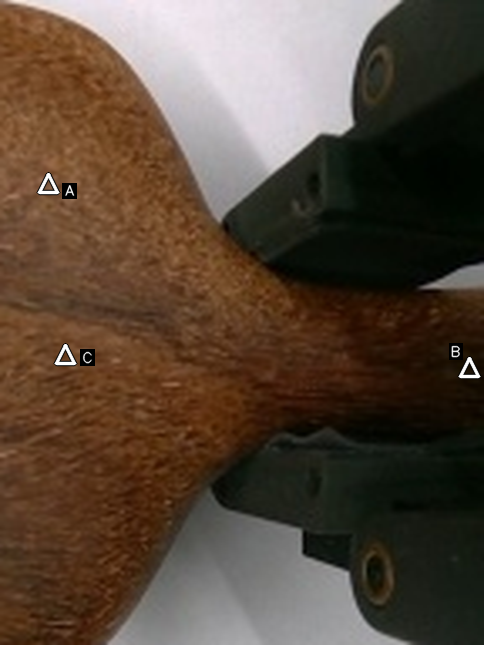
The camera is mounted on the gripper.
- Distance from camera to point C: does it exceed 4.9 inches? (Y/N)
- N
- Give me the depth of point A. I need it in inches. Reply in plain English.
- Looking through the camera, point A is about 2.9 inches away.
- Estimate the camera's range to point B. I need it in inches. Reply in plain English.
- Point B appears at a camera distance of 3.1 inches.
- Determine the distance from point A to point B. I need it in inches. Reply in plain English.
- In the real scene, point A and point B are separated by 1.9 inches, point to point.
